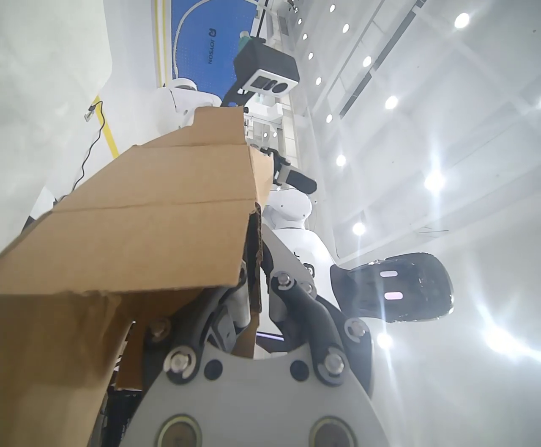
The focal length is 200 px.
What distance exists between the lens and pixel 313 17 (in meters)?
5.632

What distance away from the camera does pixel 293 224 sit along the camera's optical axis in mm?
593

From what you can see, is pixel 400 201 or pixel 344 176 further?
pixel 344 176

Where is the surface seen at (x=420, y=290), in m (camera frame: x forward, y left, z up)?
(0.432, -0.361, -0.140)

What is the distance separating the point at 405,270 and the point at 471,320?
3780mm

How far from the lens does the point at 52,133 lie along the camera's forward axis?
0.336 meters

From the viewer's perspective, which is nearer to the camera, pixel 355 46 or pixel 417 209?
pixel 417 209

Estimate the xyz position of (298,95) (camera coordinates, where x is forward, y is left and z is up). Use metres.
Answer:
(6.267, -1.266, 4.148)

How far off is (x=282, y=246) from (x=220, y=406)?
0.074 meters

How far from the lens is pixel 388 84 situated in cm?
413.4

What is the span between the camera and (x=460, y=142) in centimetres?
318.1

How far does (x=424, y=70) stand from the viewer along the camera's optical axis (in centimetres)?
353.5

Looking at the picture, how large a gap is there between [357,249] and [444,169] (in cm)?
219.2

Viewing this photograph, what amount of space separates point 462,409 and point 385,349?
1.329 meters

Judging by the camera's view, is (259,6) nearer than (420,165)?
Yes

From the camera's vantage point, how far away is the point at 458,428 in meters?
2.416

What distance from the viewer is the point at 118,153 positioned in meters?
1.874
